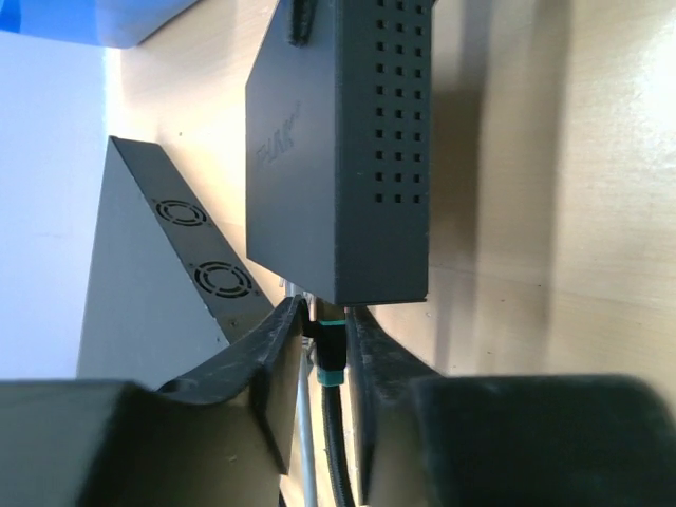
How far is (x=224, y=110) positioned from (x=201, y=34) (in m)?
0.077

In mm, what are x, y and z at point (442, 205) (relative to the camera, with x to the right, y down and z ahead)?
(42, -22, 170)

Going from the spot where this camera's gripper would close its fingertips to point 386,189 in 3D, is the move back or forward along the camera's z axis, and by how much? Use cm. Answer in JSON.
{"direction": "back", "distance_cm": 4.7}

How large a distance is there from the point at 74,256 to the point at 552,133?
58.2cm

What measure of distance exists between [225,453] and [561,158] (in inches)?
5.25

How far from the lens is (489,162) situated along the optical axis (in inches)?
6.07

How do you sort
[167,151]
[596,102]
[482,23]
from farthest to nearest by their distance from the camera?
[167,151] > [482,23] > [596,102]

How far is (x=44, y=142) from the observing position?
19.51 inches

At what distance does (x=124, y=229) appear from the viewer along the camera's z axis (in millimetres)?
347

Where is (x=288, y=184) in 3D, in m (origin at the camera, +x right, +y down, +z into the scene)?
(-0.017, -0.025, 0.138)

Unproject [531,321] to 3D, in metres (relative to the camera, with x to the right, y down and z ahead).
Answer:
(0.067, 0.022, 0.145)

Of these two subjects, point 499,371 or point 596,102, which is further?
point 499,371

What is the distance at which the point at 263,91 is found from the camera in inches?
6.57

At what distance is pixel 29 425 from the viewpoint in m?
0.032

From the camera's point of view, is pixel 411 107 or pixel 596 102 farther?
pixel 596 102

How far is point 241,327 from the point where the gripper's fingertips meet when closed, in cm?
10.1

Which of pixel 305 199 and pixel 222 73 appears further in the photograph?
pixel 222 73

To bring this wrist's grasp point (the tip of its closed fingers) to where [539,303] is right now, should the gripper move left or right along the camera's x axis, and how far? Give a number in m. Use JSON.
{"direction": "right", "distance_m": 0.075}

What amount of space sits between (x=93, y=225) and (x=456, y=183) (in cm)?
53.6

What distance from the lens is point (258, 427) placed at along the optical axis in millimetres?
74

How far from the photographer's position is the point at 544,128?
0.457 ft

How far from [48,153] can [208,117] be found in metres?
0.312

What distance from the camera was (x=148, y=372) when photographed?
0.318m

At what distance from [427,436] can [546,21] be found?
0.153m

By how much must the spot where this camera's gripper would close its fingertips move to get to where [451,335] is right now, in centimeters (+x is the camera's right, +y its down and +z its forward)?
(5.1, 1.5, 2.0)

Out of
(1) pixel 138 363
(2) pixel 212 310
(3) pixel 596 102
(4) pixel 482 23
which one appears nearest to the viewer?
(3) pixel 596 102

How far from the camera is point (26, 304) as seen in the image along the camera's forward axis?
20.12 inches
